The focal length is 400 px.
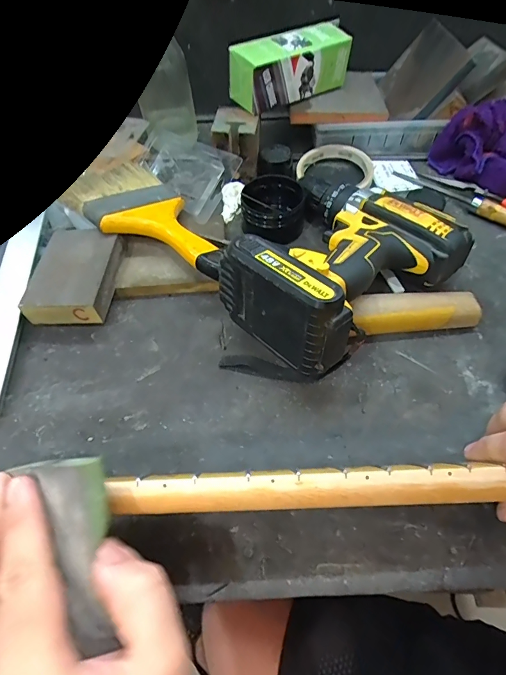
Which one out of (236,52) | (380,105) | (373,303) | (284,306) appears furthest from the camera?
(380,105)

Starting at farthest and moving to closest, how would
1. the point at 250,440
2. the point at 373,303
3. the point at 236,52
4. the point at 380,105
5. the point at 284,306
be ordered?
the point at 380,105 > the point at 236,52 > the point at 373,303 > the point at 250,440 > the point at 284,306

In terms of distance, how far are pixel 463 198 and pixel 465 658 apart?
0.467 metres

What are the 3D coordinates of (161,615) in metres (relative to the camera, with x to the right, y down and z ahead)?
(-0.043, 0.131, 0.186)

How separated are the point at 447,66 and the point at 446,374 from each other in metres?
0.376

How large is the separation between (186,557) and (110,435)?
0.109 meters

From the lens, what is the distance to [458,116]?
470 millimetres

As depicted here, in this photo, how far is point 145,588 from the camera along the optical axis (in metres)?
0.188

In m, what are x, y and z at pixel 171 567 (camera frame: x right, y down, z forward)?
(-0.055, 0.154, 0.264)

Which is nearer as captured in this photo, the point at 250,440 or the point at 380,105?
the point at 250,440

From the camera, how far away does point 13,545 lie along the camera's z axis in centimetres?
18.7

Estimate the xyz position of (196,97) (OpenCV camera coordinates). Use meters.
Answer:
(-0.080, -0.343, 0.565)

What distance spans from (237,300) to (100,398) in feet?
0.467

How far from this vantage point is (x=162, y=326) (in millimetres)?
374

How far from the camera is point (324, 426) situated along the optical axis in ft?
1.031

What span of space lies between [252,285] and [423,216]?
181 mm

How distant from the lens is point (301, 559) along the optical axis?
26.5 centimetres

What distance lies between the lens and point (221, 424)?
317 millimetres

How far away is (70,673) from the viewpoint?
162mm

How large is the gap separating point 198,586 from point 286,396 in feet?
0.487

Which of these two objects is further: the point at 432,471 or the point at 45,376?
the point at 45,376

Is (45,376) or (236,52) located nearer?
(45,376)

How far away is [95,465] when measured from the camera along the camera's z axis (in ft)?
0.669
